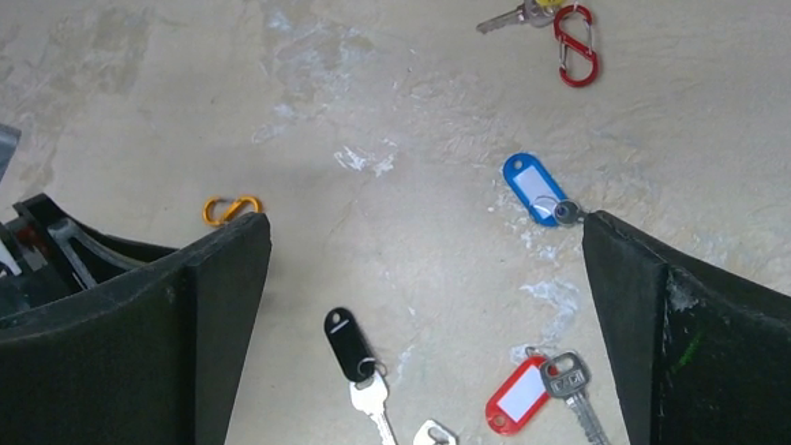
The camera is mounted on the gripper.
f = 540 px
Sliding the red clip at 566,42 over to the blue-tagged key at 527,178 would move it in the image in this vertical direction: down.
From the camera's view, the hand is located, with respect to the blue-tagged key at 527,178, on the left.
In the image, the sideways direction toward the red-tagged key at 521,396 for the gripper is right.
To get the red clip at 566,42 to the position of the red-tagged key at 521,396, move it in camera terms 3.2cm to the left, 19.9cm down and 2.8cm back.
